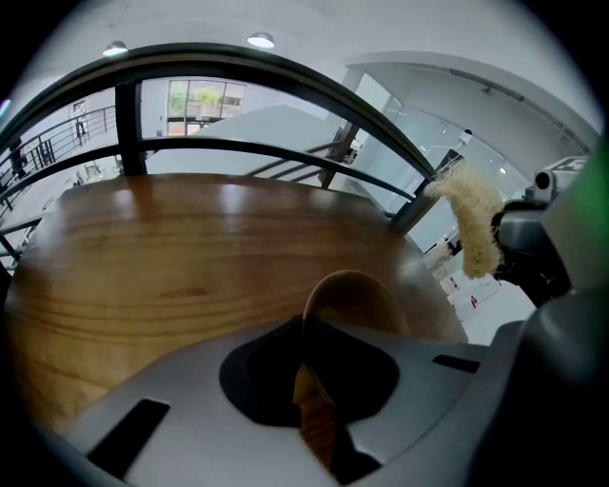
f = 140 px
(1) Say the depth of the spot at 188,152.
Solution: Relative to the camera, the spot at 188,152 sits at a depth of 1.234 m.
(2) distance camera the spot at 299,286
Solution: The spot at 299,286 sits 0.195 m from the camera.
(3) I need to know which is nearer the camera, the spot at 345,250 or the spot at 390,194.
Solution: Looking at the spot at 345,250 and the spot at 390,194, what sits nearer the lens is the spot at 345,250.
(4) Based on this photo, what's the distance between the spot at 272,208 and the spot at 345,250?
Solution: As the crow flies, the spot at 272,208 to the spot at 345,250 is 0.169 m.
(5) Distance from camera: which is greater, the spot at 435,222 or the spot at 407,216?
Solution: Ranking the spot at 435,222 and the spot at 407,216 by depth, the farther comes out as the spot at 435,222.
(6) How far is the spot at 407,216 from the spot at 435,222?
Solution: As the crow flies, the spot at 407,216 to the spot at 435,222 is 2.117 m.
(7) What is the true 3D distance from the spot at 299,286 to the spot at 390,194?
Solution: The estimated distance from the spot at 390,194 to the spot at 299,286 is 3.845 m.
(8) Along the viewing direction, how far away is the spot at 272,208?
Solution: The spot at 272,208 lies at roughly 0.278 m from the camera.
